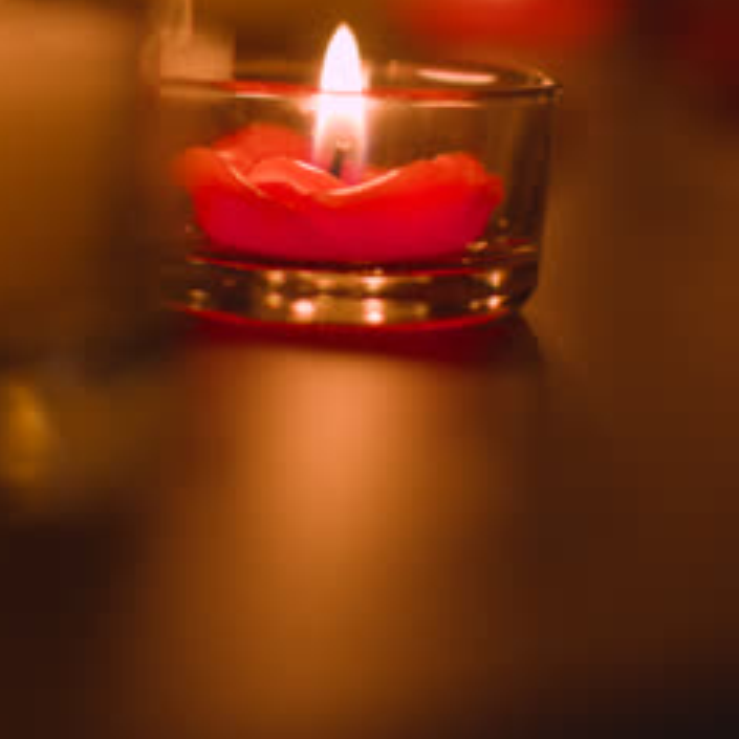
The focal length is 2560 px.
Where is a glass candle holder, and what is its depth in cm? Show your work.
Position in the image: (356, 193)
Edge pixels: (174, 202), (545, 183)
Size in pixels = √((545 − 174)² + (202 − 183)²) = 371 px
Physical size ≈ 5.0 cm
Distance = focal length × physical size / size in pixels = 2560 × 5.0 / 371 = 34.5 cm
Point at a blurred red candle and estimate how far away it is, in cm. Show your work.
Position in the image: (334, 187)
Edge pixels: (174, 171), (498, 202)
Size in pixels = √((498 − 174)² + (202 − 171)²) = 325 px
Physical size ≈ 4.4 cm
Distance = focal length × physical size / size in pixels = 2560 × 4.4 / 325 = 34.7 cm
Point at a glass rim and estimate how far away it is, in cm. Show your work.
Position in the image: (382, 83)
Edge pixels: (165, 80), (561, 86)
Size in pixels = √((561 − 165)² + (86 − 80)²) = 396 px
Physical size ≈ 5.8 cm
Distance = focal length × physical size / size in pixels = 2560 × 5.8 / 396 = 37.5 cm
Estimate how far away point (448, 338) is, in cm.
34.9
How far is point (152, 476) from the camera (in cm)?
29.6
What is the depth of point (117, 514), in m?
0.287
